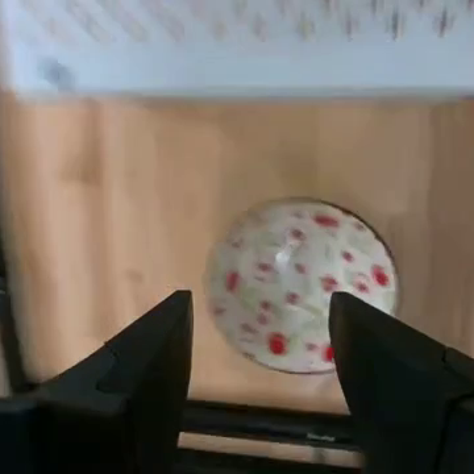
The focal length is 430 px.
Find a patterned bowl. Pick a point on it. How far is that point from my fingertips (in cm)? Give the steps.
Where the fingertips would meet: pixel (269, 315), depth ~ 11.0 cm
Patterned bowl: pixel (300, 252), depth ~ 31.6 cm
Ahead = object depth - fingertip depth = 31.6 - 11.0 = 20.6 cm
Right of the fingertips ~ 4.2 cm
Down from the fingertips ~ -1.1 cm
Total distance = sqrt(ahead**2 + right**2 + down**2) = sqrt(20.6**2 + 4.2**2 + (-1.1)**2) = 21.1 cm
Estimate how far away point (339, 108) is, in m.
0.286
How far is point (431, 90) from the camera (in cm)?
15.3
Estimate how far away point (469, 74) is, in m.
0.148
